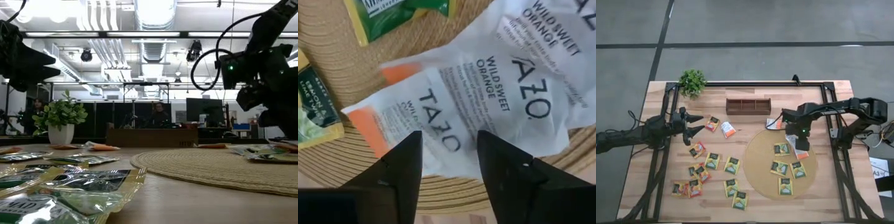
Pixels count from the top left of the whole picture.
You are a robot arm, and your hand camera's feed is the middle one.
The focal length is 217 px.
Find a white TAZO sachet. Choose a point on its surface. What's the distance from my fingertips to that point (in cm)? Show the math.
Where the fingertips would meet: pixel (454, 143), depth ≈ 10.9 cm
White TAZO sachet: pixel (471, 110), depth ≈ 11.1 cm
Forward = object depth − fingertip depth = 11.1 − 10.9 = 0.2 cm
Right of the fingertips ≈ 0.9 cm
Down from the fingertips ≈ -1.6 cm
Total distance = √(forward² + right² + down²) = √(0.2² + 0.9² + (-1.6)²) = 1.8 cm
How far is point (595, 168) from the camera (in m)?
0.11
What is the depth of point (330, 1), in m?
0.12
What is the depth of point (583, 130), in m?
0.11
